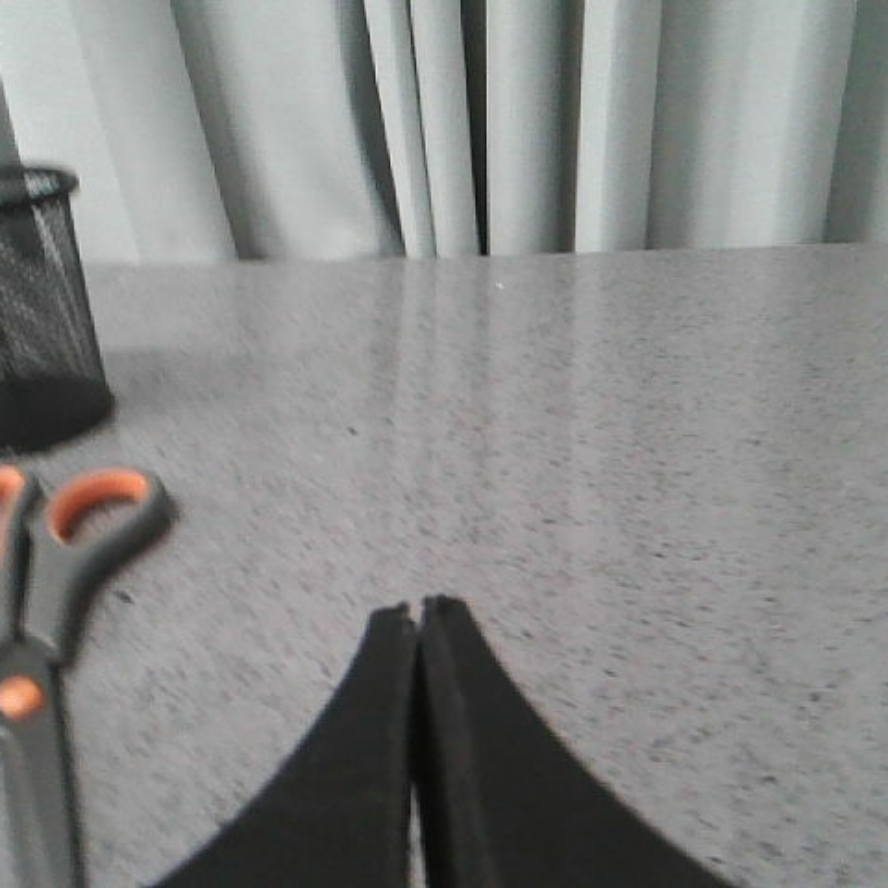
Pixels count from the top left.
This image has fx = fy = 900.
**Which vertical rule-of-thirds line is the scissor handle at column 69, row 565 nearer to: left or right?**
left

**If the photo were flipped horizontally, which side would the scissor handle be on, left or right?**
right

